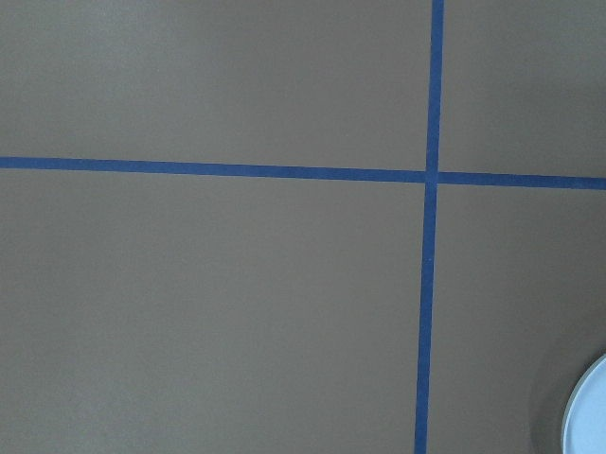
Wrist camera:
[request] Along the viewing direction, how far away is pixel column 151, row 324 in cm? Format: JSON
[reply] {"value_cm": 37.3}
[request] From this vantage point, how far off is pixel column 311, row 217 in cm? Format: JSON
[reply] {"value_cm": 36.7}
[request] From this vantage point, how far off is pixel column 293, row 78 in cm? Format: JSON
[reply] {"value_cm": 37.0}
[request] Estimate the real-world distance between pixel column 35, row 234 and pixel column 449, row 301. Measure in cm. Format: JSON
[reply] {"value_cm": 35.5}
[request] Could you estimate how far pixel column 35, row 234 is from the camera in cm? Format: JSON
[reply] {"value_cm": 38.0}
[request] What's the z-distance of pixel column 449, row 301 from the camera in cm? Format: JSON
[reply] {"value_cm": 36.0}
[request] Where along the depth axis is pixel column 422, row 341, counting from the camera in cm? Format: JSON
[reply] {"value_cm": 36.1}
